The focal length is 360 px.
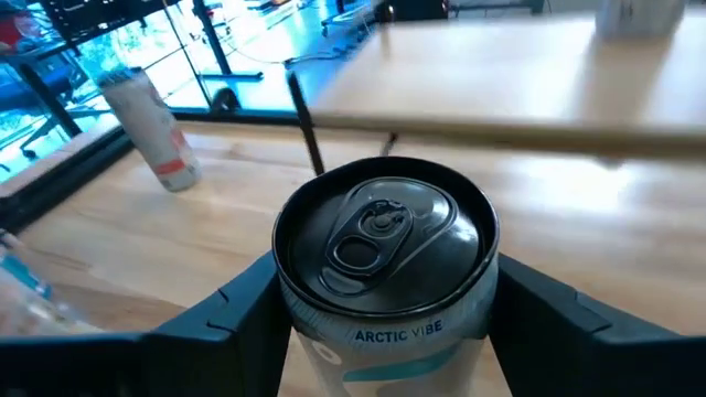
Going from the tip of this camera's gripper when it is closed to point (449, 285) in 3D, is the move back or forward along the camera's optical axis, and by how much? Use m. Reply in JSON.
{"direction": "back", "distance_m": 0.031}

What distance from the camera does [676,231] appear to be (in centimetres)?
32.0

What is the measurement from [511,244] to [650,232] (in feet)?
0.402

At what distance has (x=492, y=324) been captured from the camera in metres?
0.094

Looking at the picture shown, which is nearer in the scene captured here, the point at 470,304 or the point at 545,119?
the point at 470,304

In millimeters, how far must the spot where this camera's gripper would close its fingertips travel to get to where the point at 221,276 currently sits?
308

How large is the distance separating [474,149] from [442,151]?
4.0 centimetres

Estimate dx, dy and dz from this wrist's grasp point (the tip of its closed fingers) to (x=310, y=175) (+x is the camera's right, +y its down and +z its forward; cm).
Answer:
(-7.6, -4.9, 36.4)

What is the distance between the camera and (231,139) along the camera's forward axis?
1.921ft

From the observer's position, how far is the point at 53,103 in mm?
2223

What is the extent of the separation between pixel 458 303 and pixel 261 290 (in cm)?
4.2

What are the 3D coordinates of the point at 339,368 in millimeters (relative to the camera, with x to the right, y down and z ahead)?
(-5, 42, 87)

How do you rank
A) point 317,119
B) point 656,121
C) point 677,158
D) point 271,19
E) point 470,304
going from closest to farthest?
point 470,304 → point 677,158 → point 656,121 → point 317,119 → point 271,19

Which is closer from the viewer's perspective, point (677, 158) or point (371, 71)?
point (677, 158)

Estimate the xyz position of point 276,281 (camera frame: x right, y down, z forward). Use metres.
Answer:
(-0.020, 0.019, 0.083)

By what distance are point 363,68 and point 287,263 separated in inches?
26.64

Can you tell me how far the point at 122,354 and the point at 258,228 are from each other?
391 mm

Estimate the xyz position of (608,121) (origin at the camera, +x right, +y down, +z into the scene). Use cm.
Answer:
(30.7, -9.5, 44.0)

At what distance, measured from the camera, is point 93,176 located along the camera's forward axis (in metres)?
0.568

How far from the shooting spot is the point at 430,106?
0.545 m

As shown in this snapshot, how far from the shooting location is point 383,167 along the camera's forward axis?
0.106 m

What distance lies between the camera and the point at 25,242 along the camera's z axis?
469 mm

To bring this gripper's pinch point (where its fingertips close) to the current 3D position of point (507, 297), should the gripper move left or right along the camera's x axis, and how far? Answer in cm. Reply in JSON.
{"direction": "right", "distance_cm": 2.5}

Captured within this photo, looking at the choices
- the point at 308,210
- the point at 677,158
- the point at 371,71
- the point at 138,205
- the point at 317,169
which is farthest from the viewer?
the point at 371,71

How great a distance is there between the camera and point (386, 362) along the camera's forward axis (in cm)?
8.0

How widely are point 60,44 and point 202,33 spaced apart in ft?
5.607

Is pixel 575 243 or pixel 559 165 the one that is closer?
pixel 575 243
